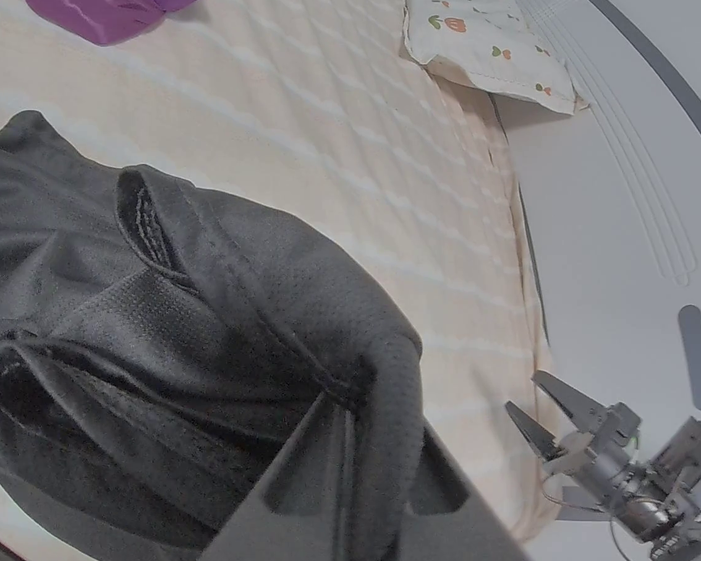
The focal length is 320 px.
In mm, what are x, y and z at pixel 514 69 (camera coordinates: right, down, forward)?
(340, -422, 519)

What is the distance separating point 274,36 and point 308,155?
0.159 metres

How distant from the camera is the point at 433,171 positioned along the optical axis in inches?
17.59

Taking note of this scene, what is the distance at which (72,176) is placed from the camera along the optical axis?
14.2 cm

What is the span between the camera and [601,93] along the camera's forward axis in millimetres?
509

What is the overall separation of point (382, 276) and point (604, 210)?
483 mm

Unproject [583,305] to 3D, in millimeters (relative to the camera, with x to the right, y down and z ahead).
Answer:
(408, 58, 490)

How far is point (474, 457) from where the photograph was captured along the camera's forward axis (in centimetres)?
35.2

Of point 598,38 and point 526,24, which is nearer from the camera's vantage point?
point 598,38

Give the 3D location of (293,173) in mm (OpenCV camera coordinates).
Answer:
(-52, -95, 276)

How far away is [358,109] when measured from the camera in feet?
1.177

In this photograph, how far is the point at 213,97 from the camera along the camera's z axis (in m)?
0.233

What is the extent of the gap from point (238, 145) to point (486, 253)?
418mm

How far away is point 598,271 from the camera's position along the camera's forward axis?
1.574 ft

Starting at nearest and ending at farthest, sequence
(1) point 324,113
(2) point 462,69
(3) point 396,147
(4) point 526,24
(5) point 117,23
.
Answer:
(5) point 117,23, (1) point 324,113, (3) point 396,147, (2) point 462,69, (4) point 526,24

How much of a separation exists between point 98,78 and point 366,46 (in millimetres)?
391

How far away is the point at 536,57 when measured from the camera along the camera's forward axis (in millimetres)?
522

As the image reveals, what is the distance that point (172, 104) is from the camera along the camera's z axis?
209 mm

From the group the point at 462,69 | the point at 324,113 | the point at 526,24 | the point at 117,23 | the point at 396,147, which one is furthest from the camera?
the point at 526,24

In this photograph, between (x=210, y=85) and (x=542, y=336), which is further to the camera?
(x=542, y=336)

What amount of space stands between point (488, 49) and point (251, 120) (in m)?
0.547

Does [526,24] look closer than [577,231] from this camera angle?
No

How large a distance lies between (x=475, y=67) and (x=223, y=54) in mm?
499
